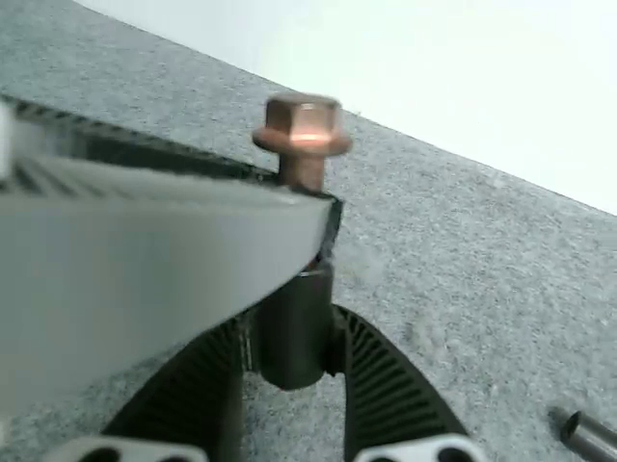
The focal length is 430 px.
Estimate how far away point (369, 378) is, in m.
0.09
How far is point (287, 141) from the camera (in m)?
0.08
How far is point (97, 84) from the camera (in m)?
0.41
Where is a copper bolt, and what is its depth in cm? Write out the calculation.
Location: (303, 130)
Edge pixels: (281, 182), (322, 96)
Apparent size = √((322 - 281)² + (182 - 96)²) = 95 px
Real size ≈ 1.9 cm
Distance from the camera = focal length · real size / apparent size = 430 · 1.9 / 95 = 8.6 cm
